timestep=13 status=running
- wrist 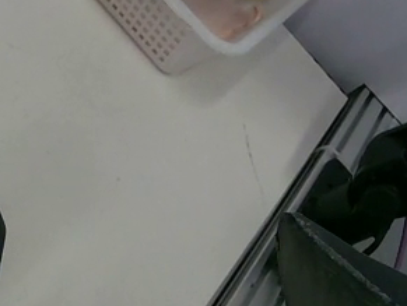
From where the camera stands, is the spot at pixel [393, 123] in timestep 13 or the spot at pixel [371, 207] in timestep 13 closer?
The spot at pixel [371, 207] in timestep 13.

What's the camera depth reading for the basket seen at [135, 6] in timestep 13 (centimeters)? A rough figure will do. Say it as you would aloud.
Fifty-three centimetres.

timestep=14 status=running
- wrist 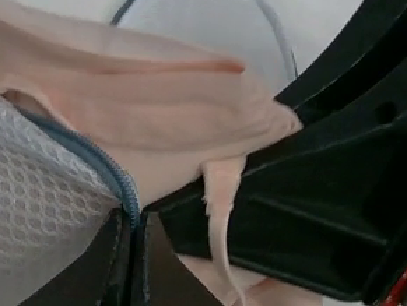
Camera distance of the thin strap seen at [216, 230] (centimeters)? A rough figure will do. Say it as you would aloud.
Seventeen centimetres.

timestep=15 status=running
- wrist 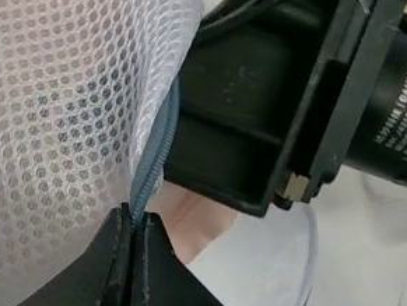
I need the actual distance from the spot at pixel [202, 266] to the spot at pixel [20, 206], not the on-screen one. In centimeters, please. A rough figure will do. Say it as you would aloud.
Twenty-two centimetres.

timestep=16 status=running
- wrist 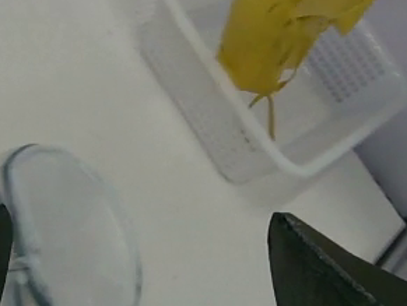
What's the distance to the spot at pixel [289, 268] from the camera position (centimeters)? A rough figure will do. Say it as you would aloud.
Thirteen centimetres.

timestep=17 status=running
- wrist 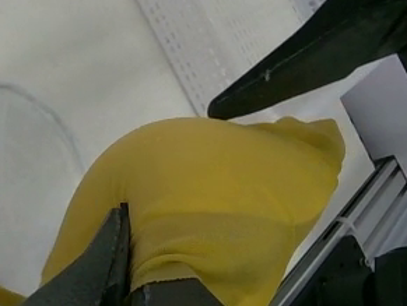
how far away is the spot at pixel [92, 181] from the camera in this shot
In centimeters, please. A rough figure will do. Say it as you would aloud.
Sixteen centimetres.

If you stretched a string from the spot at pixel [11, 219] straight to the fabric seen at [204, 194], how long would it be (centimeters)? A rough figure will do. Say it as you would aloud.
Twenty-nine centimetres.

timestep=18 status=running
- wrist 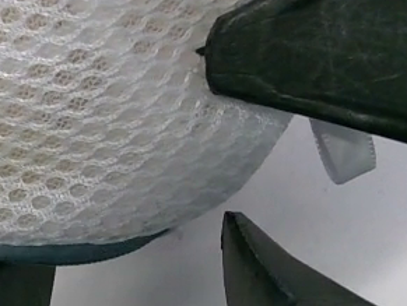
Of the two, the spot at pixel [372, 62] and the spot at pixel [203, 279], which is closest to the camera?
The spot at pixel [372, 62].

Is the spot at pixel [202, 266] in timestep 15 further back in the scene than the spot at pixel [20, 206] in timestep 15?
Yes.

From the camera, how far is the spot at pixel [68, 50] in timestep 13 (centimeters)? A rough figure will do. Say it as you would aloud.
Fifty-three centimetres.

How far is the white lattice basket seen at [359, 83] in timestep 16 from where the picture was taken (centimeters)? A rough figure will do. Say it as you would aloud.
Seventy-nine centimetres.

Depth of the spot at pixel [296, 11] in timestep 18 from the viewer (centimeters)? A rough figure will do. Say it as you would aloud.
Nine centimetres.

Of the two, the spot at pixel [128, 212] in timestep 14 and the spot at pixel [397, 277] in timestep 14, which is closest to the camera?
The spot at pixel [128, 212] in timestep 14.

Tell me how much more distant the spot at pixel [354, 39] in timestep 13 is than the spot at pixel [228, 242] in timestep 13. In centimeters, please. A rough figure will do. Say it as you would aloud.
Twenty-six centimetres.

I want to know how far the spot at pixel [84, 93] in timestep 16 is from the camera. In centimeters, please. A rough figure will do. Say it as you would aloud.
Fifty-five centimetres.

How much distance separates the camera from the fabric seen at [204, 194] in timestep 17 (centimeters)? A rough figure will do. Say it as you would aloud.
Fourteen centimetres.

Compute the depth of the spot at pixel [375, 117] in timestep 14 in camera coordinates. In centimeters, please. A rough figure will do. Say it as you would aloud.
Sixteen centimetres.

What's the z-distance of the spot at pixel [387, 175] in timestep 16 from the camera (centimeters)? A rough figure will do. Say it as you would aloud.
Eighty-five centimetres.

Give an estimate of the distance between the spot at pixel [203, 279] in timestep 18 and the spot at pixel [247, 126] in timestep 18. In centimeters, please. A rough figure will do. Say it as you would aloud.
Sixteen centimetres.

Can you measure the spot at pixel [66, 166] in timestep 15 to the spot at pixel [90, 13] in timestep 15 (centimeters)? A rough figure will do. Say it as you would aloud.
Five centimetres.

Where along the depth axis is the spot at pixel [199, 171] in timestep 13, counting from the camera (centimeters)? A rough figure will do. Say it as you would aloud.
Fifty-six centimetres.

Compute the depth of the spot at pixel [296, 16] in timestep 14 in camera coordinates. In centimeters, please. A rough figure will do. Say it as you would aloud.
Forty-five centimetres.

